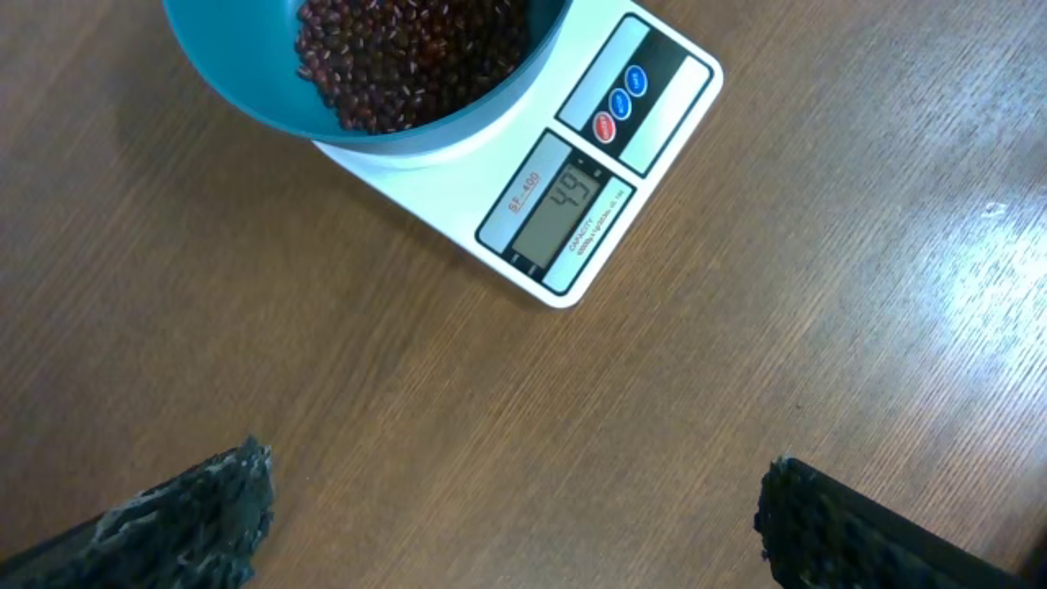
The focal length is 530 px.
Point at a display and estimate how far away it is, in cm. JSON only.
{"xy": [565, 203], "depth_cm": 27.0}
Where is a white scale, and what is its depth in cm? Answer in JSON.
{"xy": [535, 188], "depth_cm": 27.0}
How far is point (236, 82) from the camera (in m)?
0.211
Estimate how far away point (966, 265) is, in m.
0.269
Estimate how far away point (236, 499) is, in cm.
8.4
